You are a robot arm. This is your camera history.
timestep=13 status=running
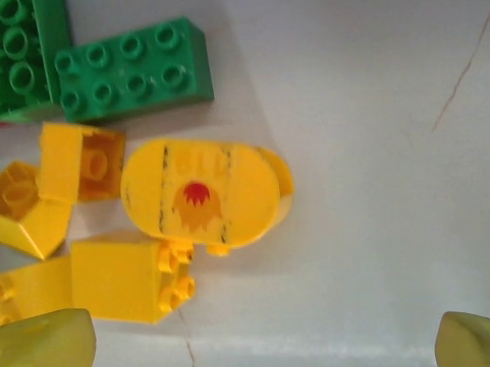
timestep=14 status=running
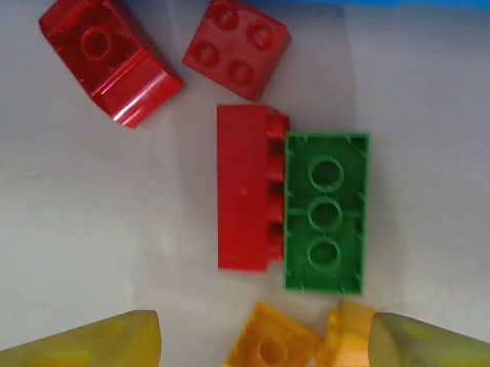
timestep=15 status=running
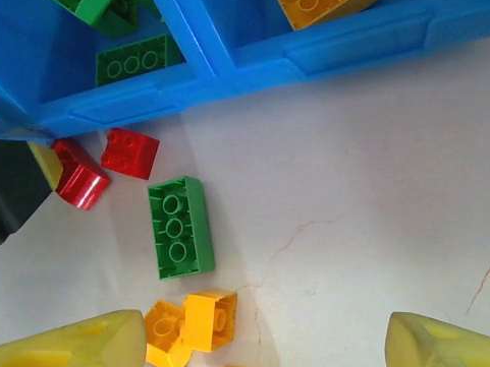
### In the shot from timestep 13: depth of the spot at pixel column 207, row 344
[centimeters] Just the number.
18.3

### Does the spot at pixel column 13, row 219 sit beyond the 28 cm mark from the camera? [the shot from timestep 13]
No

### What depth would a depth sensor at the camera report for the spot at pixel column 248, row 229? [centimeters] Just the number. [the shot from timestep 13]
14.3

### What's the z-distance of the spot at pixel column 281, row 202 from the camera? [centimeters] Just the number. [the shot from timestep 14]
15.3

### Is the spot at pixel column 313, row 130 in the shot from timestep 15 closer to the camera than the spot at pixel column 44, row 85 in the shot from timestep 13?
No

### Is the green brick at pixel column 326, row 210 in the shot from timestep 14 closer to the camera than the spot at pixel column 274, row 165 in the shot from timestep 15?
Yes

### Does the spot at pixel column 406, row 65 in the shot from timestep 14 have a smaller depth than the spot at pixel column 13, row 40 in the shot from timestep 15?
Yes

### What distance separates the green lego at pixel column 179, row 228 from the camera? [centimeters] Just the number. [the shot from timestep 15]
27.3

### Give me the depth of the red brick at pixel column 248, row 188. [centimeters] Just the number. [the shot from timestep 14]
14.9

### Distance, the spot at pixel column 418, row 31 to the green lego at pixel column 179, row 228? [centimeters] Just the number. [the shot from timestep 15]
18.4

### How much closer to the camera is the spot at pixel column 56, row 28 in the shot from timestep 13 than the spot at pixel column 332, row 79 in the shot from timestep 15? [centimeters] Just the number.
6.9

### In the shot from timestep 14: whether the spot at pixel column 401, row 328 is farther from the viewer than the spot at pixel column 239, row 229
No

